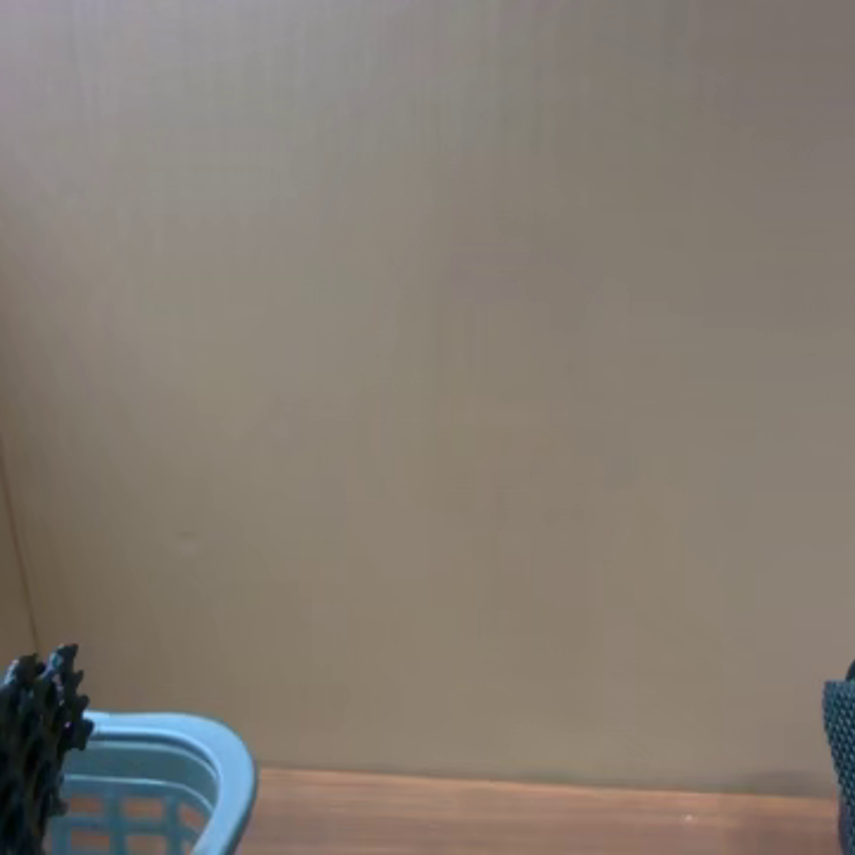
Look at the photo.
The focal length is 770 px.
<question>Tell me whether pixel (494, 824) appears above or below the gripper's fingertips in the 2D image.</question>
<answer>Below</answer>
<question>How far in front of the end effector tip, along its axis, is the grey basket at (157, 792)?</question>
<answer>217 millimetres</answer>
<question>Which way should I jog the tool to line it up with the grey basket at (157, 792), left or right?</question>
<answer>Left</answer>
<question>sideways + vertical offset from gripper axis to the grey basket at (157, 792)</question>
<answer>Left 161 millimetres; down 289 millimetres</answer>
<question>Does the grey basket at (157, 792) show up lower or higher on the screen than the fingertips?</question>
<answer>Lower</answer>
